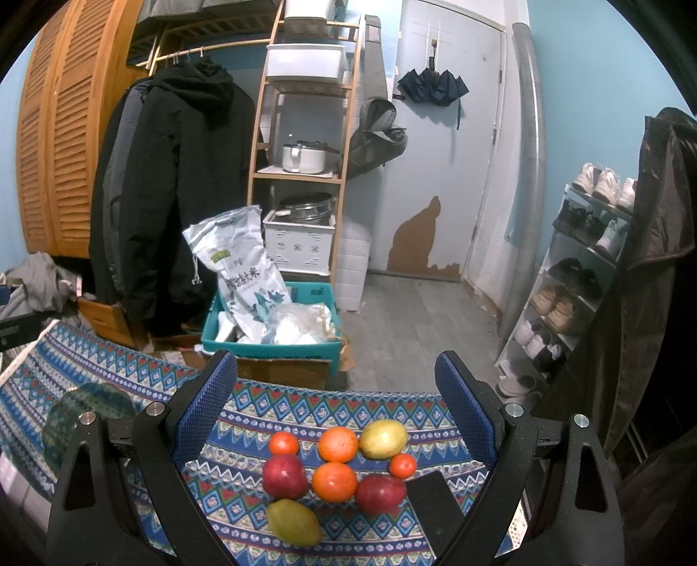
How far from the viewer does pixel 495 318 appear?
4.821 feet

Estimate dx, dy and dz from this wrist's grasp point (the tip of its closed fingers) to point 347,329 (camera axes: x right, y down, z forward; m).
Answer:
(0.049, 0.190, 1.140)

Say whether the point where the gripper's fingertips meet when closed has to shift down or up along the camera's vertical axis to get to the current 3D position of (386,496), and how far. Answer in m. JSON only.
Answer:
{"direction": "down", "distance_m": 0.253}

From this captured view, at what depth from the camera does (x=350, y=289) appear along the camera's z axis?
1329mm

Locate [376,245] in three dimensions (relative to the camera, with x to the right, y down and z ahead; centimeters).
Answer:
(25.6, -23.8, 173.4)

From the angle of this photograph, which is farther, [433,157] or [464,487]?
[433,157]

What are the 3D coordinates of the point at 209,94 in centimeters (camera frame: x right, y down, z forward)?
(-38.3, -56.5, 59.7)

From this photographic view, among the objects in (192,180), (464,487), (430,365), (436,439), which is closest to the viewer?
(464,487)

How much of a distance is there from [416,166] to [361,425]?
1489 mm

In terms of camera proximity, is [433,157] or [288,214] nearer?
[288,214]

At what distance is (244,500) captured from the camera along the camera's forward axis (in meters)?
0.28

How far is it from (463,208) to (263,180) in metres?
1.29

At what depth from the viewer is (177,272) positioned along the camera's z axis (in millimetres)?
712

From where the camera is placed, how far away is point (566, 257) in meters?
0.79

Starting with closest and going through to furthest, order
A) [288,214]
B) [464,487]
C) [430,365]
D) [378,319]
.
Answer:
[464,487] < [288,214] < [430,365] < [378,319]

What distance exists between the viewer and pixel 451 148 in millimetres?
1417

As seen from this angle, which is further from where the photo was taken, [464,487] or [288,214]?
[288,214]

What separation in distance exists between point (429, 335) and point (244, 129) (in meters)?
1.23

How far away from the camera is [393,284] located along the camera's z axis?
171.7cm

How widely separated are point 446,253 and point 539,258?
0.72 metres

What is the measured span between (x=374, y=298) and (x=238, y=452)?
1.25 m

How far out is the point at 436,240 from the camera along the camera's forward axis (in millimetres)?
1717

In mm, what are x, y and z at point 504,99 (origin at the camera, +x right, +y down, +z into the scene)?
(1091, -1189, 1193)

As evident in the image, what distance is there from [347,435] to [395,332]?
95.5 centimetres

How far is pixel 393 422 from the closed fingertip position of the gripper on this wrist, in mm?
333

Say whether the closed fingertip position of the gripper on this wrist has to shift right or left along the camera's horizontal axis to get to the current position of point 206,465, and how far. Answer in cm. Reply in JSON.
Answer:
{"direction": "left", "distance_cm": 20.5}

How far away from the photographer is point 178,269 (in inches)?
27.92
